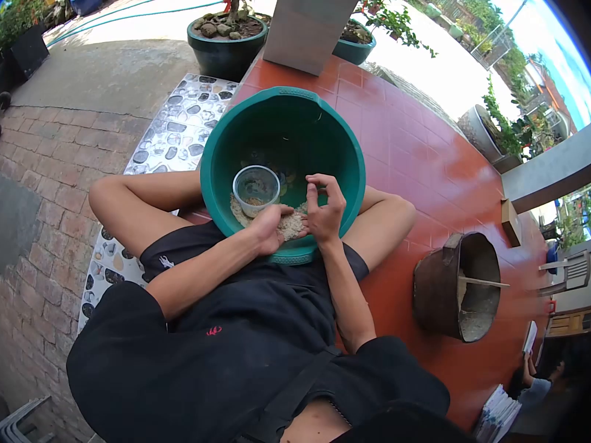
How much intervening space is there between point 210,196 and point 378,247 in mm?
398

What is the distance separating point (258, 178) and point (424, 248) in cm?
62.1

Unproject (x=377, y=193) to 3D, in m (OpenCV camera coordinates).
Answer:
(0.229, -0.078, 0.600)

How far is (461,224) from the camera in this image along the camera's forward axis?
896 millimetres

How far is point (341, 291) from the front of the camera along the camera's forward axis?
0.434 metres

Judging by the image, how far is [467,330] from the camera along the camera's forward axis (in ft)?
1.821

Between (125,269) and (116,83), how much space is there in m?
1.002

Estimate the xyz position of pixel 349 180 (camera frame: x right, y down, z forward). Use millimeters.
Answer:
(123, -93, 500)

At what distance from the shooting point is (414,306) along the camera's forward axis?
25.25 inches

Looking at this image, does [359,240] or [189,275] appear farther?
[359,240]

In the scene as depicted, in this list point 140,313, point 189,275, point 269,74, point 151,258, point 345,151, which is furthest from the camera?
point 269,74

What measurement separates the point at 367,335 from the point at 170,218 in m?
0.491

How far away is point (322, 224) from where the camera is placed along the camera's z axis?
1.365ft

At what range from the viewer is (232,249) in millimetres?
371

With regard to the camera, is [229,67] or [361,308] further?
[229,67]

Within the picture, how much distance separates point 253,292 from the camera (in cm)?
35.3

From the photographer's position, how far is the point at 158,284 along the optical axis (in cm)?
33.0

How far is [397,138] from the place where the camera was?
33.24 inches

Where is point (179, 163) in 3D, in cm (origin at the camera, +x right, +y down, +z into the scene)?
(-40.3, -20.5, 70.6)

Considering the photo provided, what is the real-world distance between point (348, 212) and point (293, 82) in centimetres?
62.5

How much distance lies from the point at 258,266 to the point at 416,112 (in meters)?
1.083

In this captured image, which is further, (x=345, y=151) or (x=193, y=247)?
(x=345, y=151)

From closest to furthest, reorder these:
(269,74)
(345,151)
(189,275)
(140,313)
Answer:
(140,313) → (189,275) → (345,151) → (269,74)
